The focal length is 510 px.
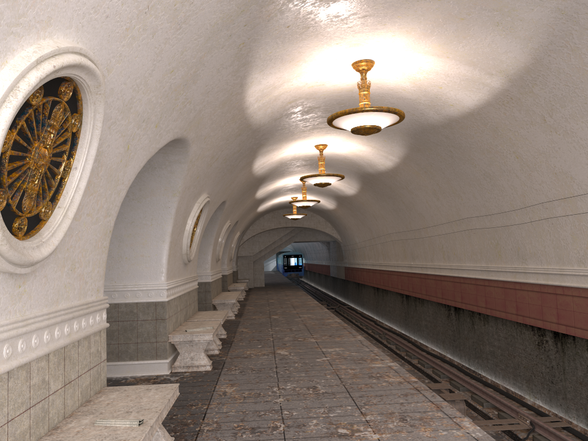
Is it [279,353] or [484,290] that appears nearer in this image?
[279,353]

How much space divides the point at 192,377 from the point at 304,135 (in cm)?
547

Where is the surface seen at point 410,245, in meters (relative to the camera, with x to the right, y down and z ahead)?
(3.30, 0.71, 14.45)

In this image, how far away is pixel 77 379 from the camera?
11.7ft

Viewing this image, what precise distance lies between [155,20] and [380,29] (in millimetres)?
3165

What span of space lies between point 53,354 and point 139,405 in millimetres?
730

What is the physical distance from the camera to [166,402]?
11.9 feet

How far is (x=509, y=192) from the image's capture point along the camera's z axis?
8.15 metres

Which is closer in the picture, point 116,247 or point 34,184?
point 34,184

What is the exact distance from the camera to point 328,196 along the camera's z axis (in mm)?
19199

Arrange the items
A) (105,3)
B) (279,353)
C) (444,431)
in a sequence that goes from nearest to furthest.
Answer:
(105,3) < (444,431) < (279,353)

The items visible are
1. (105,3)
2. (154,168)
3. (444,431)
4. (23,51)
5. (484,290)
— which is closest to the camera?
(23,51)

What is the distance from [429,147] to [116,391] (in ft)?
23.6

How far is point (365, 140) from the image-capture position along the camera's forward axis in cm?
1070

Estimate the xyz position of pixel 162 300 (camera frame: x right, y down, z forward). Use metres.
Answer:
(-1.78, 1.09, 6.91)

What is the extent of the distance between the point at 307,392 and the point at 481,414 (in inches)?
156

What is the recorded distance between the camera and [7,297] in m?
2.63

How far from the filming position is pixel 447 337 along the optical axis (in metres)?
12.2

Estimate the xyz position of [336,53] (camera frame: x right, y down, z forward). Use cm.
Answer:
(51, -203, 619)

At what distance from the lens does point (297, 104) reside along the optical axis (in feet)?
26.0

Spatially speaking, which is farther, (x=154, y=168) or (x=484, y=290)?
(x=484, y=290)

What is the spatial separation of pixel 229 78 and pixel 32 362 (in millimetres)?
3433

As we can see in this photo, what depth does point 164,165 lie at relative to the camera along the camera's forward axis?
6345 mm
